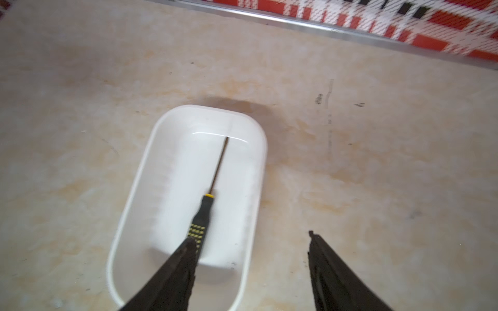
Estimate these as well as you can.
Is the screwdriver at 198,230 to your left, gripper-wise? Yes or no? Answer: yes
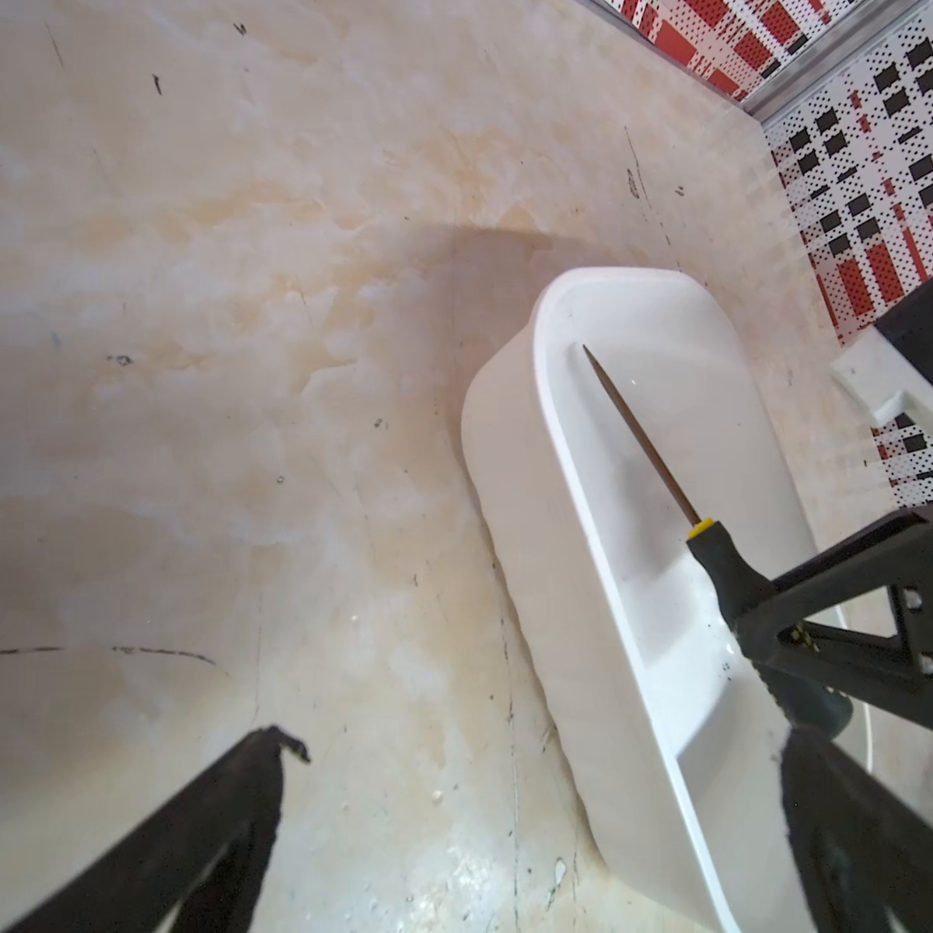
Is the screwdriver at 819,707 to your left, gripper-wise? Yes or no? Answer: no
